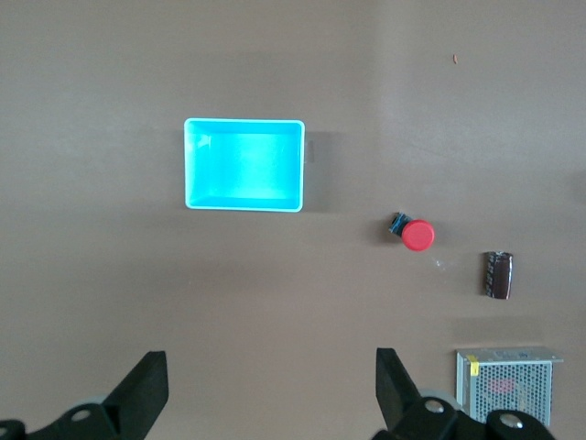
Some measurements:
Query: If I'm looking through this camera, how far away is the red button?
Result: 422 millimeters.
Query: For a 73 millimeters opening, is the red button narrow enough? Return a boolean.
Result: True
